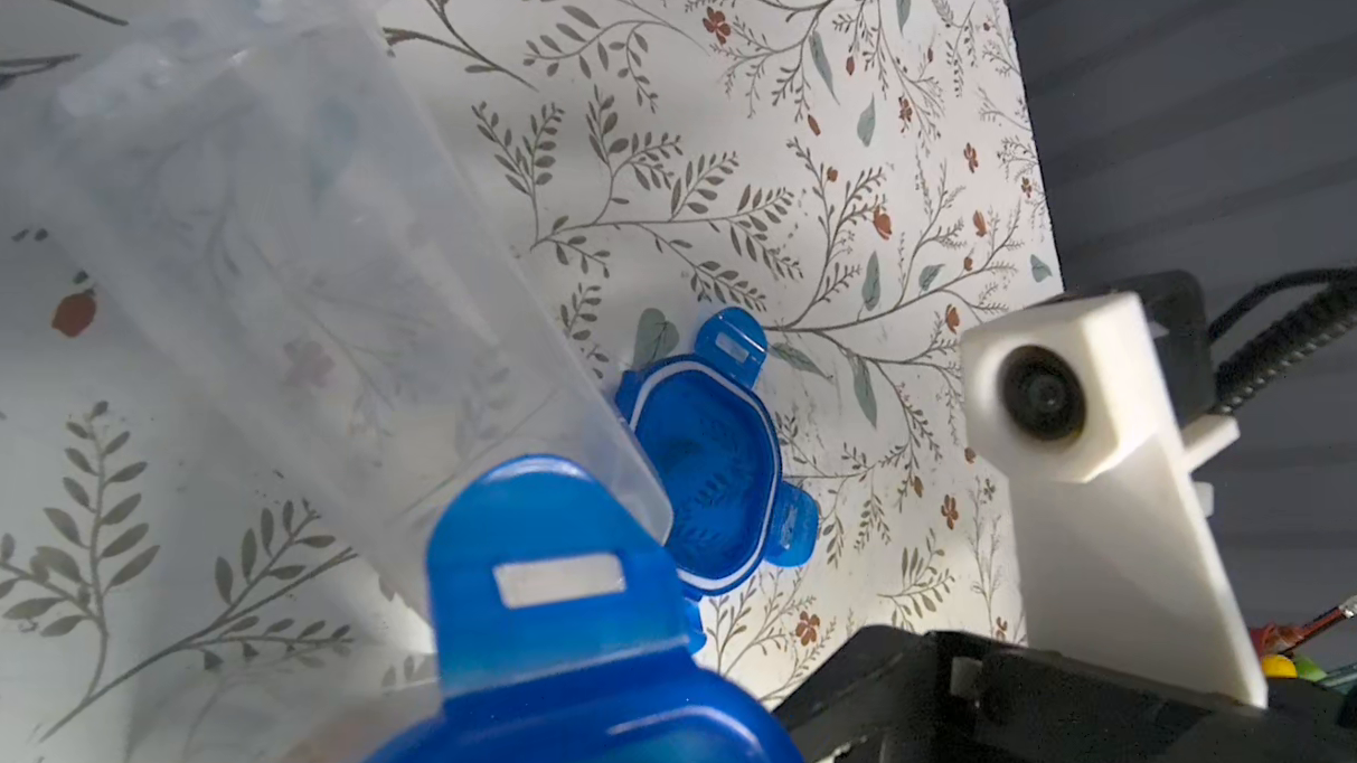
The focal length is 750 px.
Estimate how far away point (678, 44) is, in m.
0.31
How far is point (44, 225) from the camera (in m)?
0.17
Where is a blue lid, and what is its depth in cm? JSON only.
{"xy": [699, 421], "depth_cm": 29.3}
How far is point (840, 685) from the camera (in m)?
0.16
